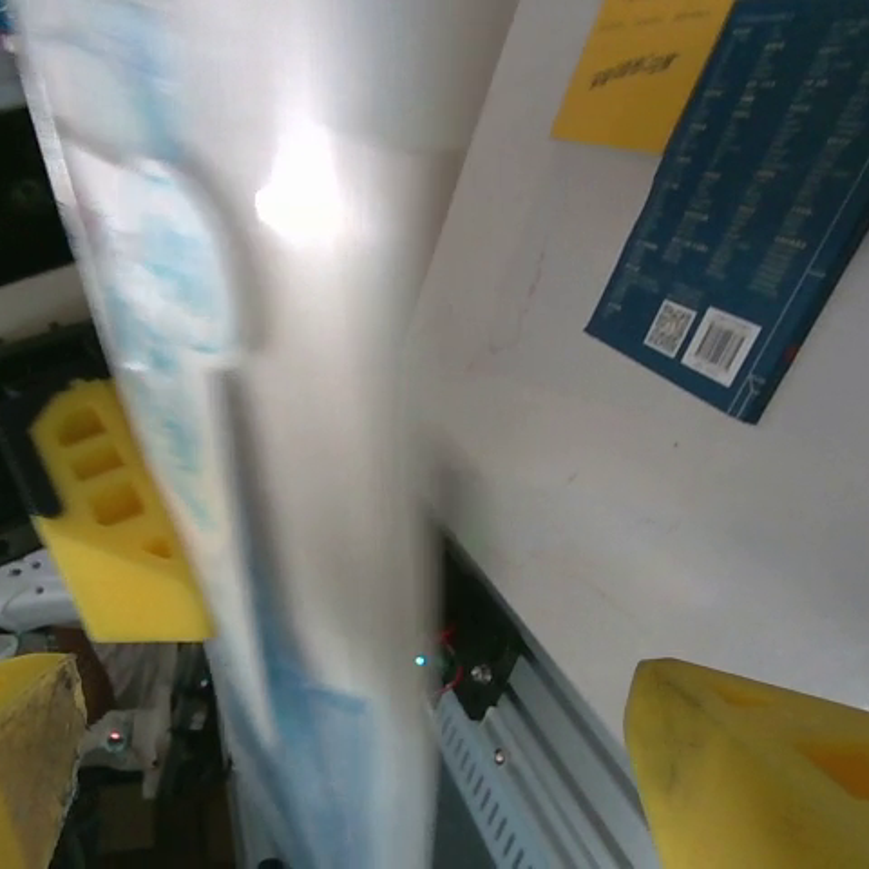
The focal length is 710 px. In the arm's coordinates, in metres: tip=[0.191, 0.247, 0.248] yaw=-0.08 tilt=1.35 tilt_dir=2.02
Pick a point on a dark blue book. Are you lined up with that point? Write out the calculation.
Dark blue book: at (801, 131)
Spot straight below the gripper: right of the picture
Offset right in the picture ≈ -0.015 m
Offset up in the picture ≈ 0.264 m
Picture right, in the arm's axes = (cos(yaw), sin(yaw)) = (cos(-0.08), sin(-0.08)) = (0.997, -0.080)
Picture up, in the arm's axes = (-sin(yaw), cos(yaw)) = (0.080, 0.997)
Move = offset right · picture right + offset up · picture up = -0.015 · (0.997, -0.080) + 0.264 · (0.080, 0.997) = (0.006, 0.264) m
New position = tip + move = (0.191, 0.247) + (0.006, 0.264) = (0.197, 0.511) m
Length of the move = √(0.006² + 0.264²) = 0.264 m
Lined up (within 0.02 m)? 0.264 ≥ 0.02, so no
